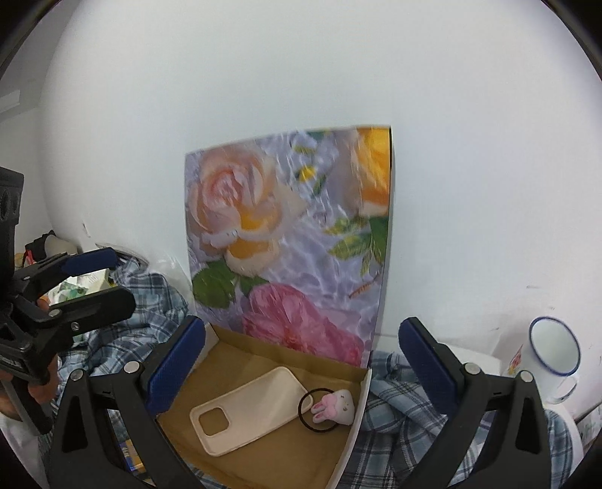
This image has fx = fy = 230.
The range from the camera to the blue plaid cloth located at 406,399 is 19.5 cm.
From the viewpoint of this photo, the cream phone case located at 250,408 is 22.9 cm away.
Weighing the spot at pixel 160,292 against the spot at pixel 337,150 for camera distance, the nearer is the spot at pixel 337,150.
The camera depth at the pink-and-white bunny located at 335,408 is 20.5 cm.
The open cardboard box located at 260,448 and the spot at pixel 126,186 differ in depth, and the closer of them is the open cardboard box located at 260,448.
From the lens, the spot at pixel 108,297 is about 8.7 cm away.
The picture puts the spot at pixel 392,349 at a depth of 31.0 cm.
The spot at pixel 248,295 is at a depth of 30.6 cm.
